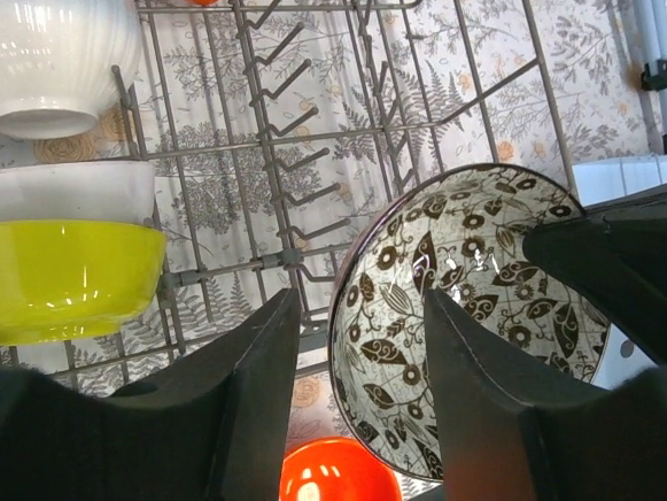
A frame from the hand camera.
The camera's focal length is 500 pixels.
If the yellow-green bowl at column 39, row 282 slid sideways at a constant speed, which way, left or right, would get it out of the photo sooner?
left

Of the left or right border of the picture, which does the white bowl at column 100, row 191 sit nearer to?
left

